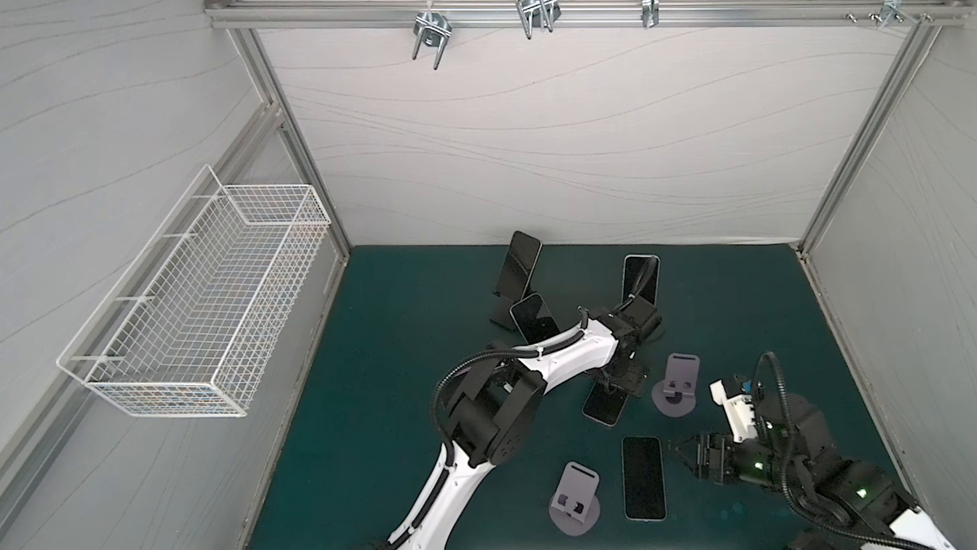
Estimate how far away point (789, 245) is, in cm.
128.6
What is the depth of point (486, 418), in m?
0.588
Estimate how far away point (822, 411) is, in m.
0.572
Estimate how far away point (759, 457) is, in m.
0.641
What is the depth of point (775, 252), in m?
1.259
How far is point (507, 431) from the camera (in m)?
0.567
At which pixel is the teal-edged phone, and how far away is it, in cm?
(641, 503), 82.7 cm
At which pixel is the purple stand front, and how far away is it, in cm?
(575, 508), 78.3 cm
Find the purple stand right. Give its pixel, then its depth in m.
(675, 395), 0.918 m
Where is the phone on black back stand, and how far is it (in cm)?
(518, 258), 138.7 cm
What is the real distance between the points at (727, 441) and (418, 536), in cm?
42.9
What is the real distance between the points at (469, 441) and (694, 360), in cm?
47.8
